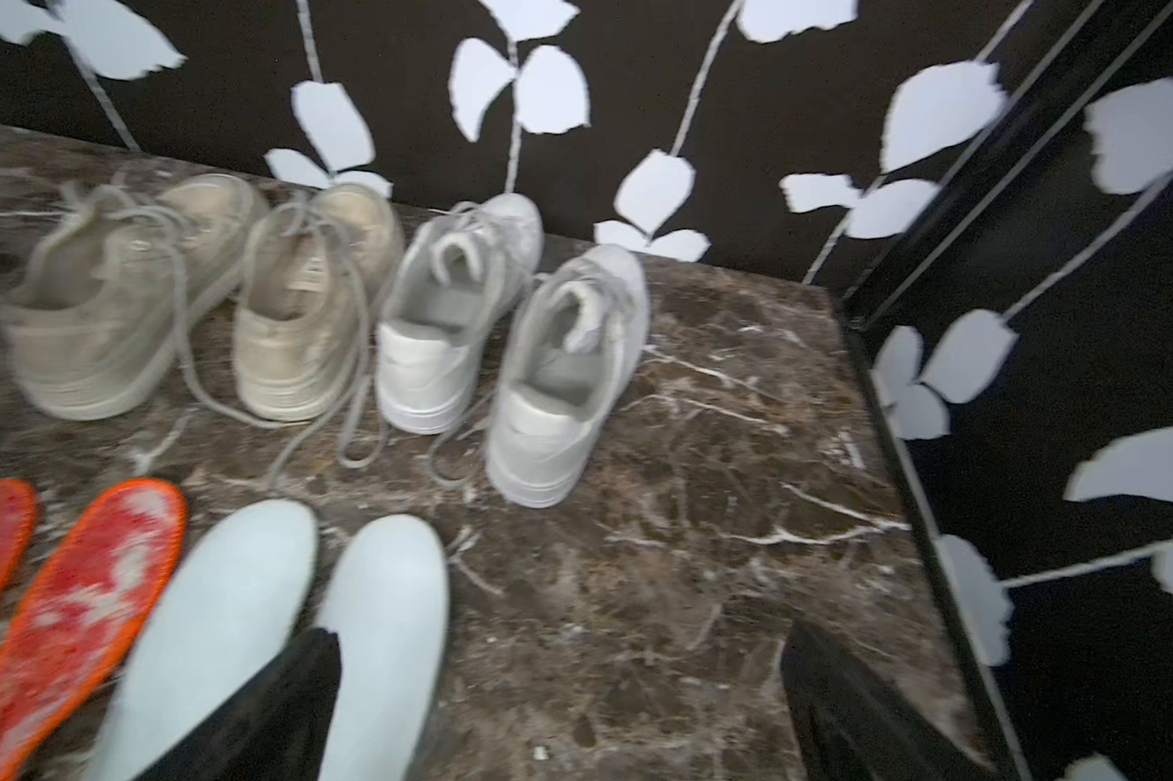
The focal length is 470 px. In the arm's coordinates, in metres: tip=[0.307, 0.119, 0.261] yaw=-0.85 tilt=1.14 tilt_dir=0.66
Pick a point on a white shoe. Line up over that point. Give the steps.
White shoe: pixel (471, 262)
Spot straight below the gripper: (497, 740)
Gap right in the picture ≈ -0.049 m
Gap up in the picture ≈ 0.267 m
Picture right, in the arm's axes = (cos(yaw), sin(yaw)) = (cos(-0.85), sin(-0.85)) = (0.660, -0.751)
Picture up, in the arm's axes = (-sin(yaw), cos(yaw)) = (0.751, 0.660)
Move = gap right × picture right + gap up × picture up = -0.049 × (0.660, -0.751) + 0.267 × (0.751, 0.660) = (0.168, 0.213) m
Target = tip + move = (0.307, 0.119) + (0.168, 0.213) = (0.475, 0.332) m
Length of the move = √(0.168² + 0.213²) = 0.271 m
Already lined up (within 0.02 m)? 0.271 ≥ 0.02, so no
